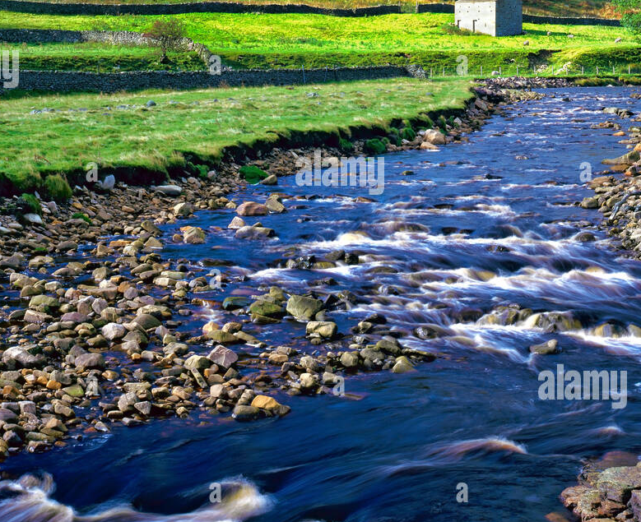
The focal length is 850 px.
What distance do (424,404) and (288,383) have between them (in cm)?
208

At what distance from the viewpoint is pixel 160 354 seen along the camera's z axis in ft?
44.8

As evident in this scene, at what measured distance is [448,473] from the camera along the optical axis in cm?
1080

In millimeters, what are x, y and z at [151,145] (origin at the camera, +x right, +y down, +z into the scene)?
(-5804, -3999, 29080)

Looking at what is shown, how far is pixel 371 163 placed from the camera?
34163mm

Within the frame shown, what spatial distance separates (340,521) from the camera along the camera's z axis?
32.2 feet

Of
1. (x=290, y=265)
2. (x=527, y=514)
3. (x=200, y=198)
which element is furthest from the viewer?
(x=200, y=198)

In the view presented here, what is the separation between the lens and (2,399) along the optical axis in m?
11.9

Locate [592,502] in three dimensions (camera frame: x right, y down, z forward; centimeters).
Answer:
(305, 271, 960)

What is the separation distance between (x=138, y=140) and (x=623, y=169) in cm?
1760

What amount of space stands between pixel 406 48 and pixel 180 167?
172 ft

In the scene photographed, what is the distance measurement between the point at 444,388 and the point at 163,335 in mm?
4726

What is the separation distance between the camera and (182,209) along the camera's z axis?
23.9 metres

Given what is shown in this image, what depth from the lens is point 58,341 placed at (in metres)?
13.7

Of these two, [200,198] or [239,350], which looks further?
[200,198]

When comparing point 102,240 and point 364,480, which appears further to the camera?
point 102,240

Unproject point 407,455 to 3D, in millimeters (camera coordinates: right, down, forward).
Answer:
(1149, 2556, 11272)

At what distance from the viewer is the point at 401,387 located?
13.3 metres

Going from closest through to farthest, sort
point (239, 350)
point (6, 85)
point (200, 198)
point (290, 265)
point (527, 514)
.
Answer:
point (527, 514) → point (239, 350) → point (290, 265) → point (200, 198) → point (6, 85)

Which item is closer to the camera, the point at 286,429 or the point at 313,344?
the point at 286,429

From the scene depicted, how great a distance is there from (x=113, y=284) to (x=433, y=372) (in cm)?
679

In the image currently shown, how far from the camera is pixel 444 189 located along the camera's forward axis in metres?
28.9

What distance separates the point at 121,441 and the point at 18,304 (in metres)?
5.69
